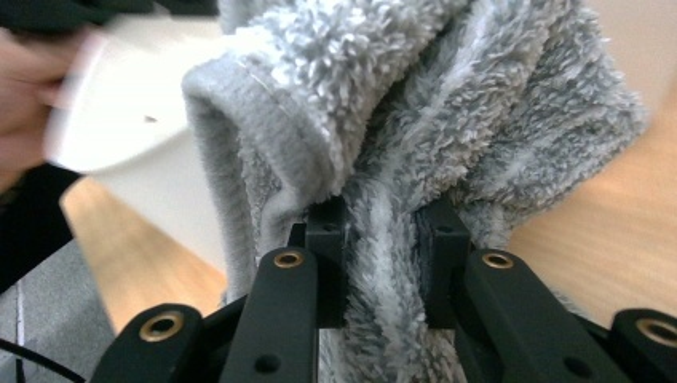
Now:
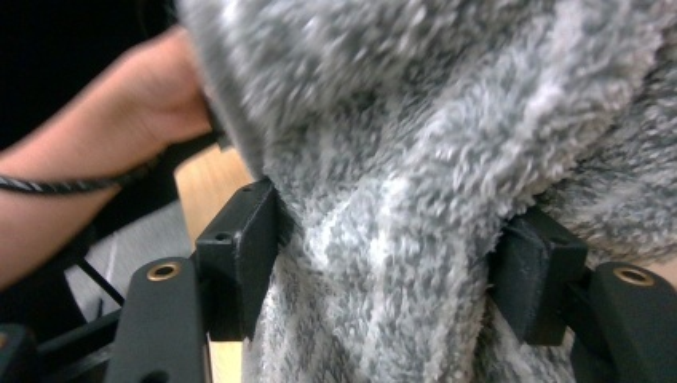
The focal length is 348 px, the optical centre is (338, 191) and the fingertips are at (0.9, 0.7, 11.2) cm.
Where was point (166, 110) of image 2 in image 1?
[7, 132]
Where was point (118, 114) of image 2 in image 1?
out of view
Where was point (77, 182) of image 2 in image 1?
out of view
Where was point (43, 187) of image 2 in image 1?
out of view
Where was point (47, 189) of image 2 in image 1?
out of view
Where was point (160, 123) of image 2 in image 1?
[3, 150]
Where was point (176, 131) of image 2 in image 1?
[25, 158]
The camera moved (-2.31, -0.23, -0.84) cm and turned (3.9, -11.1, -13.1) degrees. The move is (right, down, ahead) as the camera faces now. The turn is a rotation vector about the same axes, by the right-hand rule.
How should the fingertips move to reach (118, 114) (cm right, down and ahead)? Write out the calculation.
In image 1: out of view, so can't triangulate
Depth by eye ≈ 24.4 cm
Right of the camera = (x - centre x) × depth / focal length = (118 - 338) × 24.4 / 348 = -15.4 cm
Down from the camera = (y - centre y) × depth / focal length = (114 - 191) × 24.4 / 348 = -5.4 cm
Offset = (right, down, depth) - fingertips = (-15.4, -5.4, 24.4) - (0.9, 0.7, 11.2) = (-16.3, -6.1, 13.2) cm
If I closed now, would that point be between the fingertips? no
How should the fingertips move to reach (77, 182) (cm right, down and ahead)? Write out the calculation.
In image 1: out of view, so can't triangulate
Depth by eye ≈ 24.9 cm
Right of the camera = (x - centre x) × depth / focal length = (77 - 338) × 24.9 / 348 = -18.7 cm
Down from the camera = (y - centre y) × depth / focal length = (182 - 191) × 24.9 / 348 = -0.6 cm
Offset = (right, down, depth) - fingertips = (-18.7, -0.6, 24.9) - (0.9, 0.7, 11.2) = (-19.6, -1.3, 13.7) cm
If I closed now, would that point be between the fingertips? no
